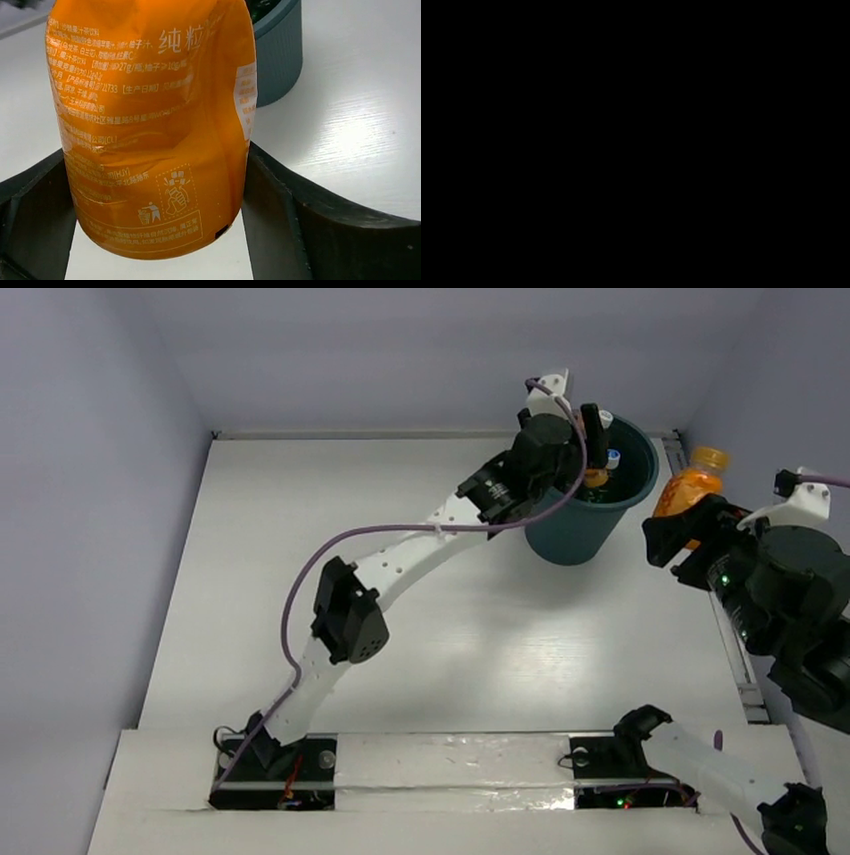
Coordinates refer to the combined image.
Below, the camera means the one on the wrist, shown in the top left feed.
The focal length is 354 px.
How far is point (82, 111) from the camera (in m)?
0.093
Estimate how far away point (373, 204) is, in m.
0.458
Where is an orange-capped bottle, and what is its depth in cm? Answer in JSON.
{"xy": [154, 110], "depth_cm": 9.1}
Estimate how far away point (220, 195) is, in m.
0.109
